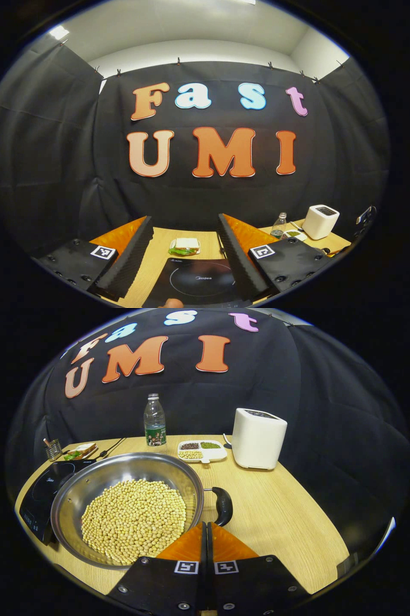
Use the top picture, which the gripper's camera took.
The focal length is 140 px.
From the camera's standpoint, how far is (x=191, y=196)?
757mm

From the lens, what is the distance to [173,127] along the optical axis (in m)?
0.791

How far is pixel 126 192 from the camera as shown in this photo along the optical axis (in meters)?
0.777

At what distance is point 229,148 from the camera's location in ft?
2.478

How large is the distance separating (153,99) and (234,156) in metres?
0.674

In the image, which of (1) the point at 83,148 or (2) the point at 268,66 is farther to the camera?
(2) the point at 268,66

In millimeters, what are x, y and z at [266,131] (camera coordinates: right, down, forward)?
(371, -151, 753)

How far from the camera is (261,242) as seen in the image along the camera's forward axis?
0.264ft

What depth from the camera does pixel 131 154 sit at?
783 mm

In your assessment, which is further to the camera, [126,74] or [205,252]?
[126,74]

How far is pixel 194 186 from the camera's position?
75.9 cm

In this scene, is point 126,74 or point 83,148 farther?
point 126,74

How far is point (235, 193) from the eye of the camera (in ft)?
2.436

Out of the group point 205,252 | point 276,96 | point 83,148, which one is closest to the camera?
point 205,252

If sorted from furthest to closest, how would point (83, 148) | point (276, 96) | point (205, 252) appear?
point (276, 96) → point (83, 148) → point (205, 252)

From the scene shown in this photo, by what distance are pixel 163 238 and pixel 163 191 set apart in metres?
0.318

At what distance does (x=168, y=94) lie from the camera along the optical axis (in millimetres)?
823

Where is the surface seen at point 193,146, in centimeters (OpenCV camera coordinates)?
(-6.2, -4.4, 77.2)

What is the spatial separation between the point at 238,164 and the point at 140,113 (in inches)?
28.89

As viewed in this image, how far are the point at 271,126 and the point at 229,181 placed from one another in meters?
0.444

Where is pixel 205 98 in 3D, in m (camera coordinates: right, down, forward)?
(0.011, -0.388, 0.803)

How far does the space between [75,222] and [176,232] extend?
59.3cm

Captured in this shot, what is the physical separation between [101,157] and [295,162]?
1.265 meters
